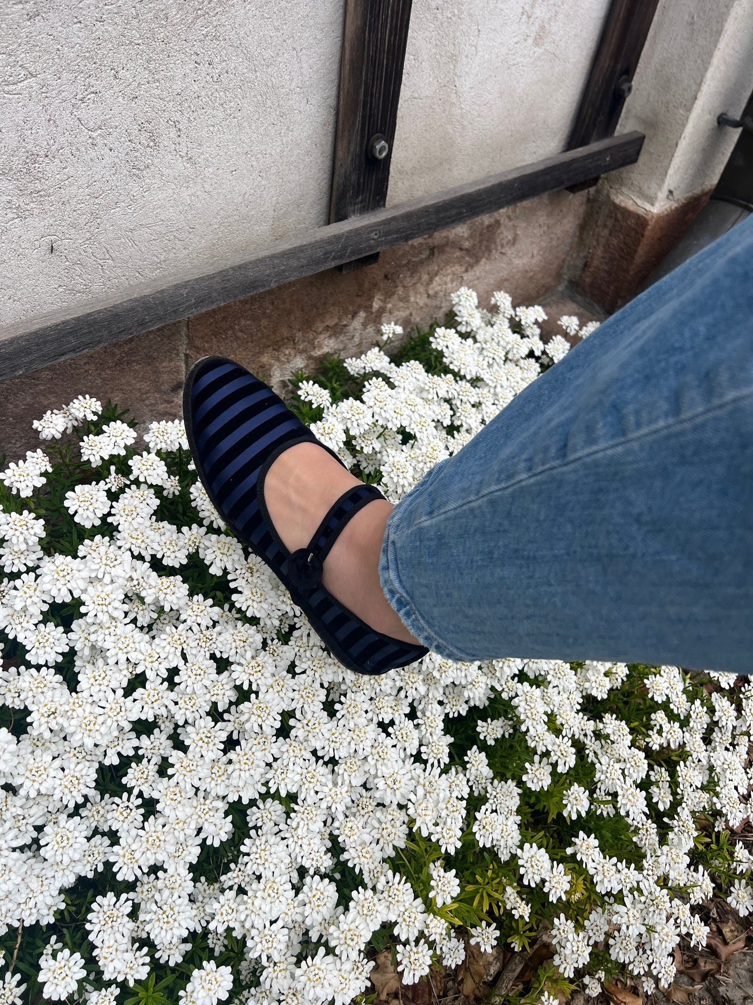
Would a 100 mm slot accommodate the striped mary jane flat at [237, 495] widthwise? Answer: yes
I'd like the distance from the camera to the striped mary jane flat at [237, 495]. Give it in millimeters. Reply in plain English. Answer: The z-distance from the camera to the striped mary jane flat at [237, 495] is 592 mm.
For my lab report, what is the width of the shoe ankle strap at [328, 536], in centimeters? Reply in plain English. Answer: The span of the shoe ankle strap at [328, 536] from edge to edge is 1.4 cm.
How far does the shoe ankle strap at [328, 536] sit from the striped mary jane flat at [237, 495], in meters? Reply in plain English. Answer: The shoe ankle strap at [328, 536] lies at a distance from the striped mary jane flat at [237, 495] of about 0.086 m.
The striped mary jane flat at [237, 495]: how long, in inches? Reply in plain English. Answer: Lengthwise, the striped mary jane flat at [237, 495] comes in at around 9.5 in.
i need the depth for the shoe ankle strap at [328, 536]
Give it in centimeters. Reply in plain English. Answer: In camera coordinates, the shoe ankle strap at [328, 536] has a depth of 54.1 cm.
